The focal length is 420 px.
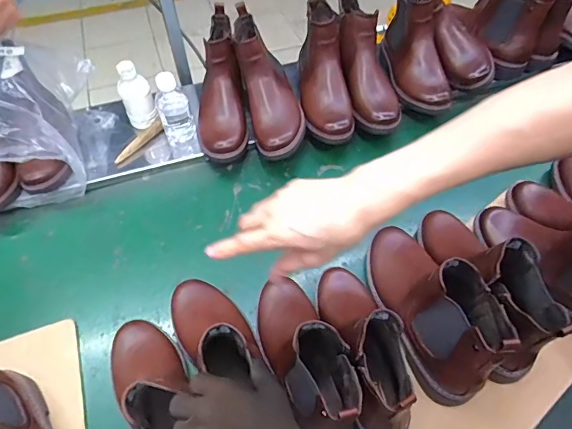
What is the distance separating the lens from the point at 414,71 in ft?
2.751

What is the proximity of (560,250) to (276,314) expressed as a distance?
0.398m

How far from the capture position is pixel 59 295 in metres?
0.755

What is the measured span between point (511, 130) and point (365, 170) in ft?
0.369

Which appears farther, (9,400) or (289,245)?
(9,400)

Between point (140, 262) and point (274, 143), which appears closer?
point (140, 262)

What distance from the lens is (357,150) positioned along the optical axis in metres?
0.860

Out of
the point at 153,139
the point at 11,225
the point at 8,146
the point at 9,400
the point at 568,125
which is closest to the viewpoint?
the point at 568,125

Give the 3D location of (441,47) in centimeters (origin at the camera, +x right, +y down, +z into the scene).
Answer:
(32.1, -34.5, 85.8)

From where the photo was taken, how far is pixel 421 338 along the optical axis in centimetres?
53.7

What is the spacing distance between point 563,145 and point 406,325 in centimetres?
33.5

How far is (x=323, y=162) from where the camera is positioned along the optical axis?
83.6cm

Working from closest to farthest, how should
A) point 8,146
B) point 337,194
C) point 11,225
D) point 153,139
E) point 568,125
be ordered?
point 568,125
point 337,194
point 8,146
point 11,225
point 153,139

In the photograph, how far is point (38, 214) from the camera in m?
0.746

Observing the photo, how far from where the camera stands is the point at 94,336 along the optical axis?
0.619 metres

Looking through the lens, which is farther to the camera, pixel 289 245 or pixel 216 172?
pixel 216 172

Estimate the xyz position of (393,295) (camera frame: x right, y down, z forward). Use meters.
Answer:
(0.155, 0.117, 0.602)

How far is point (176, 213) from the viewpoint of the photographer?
0.746 m

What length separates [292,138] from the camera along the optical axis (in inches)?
29.95

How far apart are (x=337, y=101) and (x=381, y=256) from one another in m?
0.317

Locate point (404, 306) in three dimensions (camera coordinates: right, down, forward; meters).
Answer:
(0.163, 0.126, 0.571)

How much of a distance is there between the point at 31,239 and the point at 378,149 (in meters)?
0.677

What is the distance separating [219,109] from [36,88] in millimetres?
321
